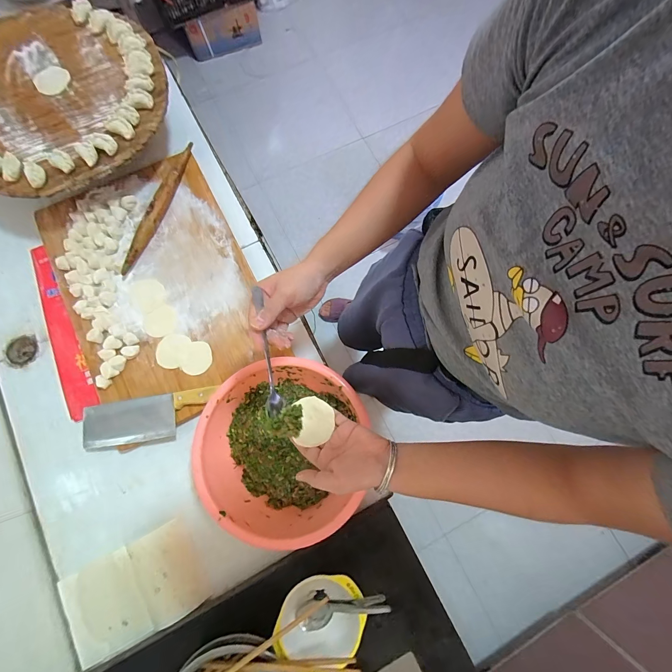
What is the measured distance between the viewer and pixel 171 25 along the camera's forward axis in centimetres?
157.6

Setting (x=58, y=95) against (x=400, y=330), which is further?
(x=58, y=95)

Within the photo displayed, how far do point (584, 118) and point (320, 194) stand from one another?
1528 millimetres

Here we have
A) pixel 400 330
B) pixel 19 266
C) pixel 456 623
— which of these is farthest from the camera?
pixel 456 623

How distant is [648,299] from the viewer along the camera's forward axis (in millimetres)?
170

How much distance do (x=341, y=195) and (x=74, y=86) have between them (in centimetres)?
113.0

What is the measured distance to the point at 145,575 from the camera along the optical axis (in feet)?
1.727

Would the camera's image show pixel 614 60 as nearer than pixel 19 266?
Yes

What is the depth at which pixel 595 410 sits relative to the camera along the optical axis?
215mm

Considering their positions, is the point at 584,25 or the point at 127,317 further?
the point at 127,317

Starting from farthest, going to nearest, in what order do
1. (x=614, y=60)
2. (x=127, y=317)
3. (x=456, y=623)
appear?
(x=456, y=623) → (x=127, y=317) → (x=614, y=60)

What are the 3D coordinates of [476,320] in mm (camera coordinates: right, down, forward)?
(128, -15, 273)

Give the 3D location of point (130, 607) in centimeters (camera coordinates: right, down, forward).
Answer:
(-35.7, 47.0, 52.2)

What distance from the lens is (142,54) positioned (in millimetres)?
636

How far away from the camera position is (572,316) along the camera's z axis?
20.5cm

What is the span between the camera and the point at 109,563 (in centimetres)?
54.2

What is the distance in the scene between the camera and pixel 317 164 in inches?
60.56

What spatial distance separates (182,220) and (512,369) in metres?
0.702

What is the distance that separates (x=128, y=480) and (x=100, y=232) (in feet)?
1.684

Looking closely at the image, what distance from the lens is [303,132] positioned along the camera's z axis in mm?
1623

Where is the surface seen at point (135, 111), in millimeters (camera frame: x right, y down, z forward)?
(-395, -443, 594)

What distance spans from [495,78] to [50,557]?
94.6cm

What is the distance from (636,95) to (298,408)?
0.359 metres
